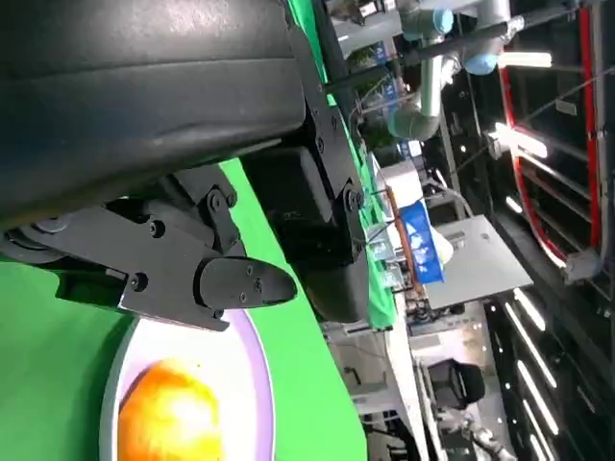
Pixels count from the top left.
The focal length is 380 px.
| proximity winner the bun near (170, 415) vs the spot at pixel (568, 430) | The bun near (170, 415) |
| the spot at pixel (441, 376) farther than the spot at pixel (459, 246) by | 1.6 metres |
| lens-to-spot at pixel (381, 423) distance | 3.1 metres |
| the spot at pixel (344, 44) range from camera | 1.6 metres |
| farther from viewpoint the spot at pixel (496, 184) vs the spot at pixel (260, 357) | The spot at pixel (496, 184) |
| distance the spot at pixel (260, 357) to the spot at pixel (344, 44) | 1.5 metres |
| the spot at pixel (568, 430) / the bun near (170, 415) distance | 6.4 metres |
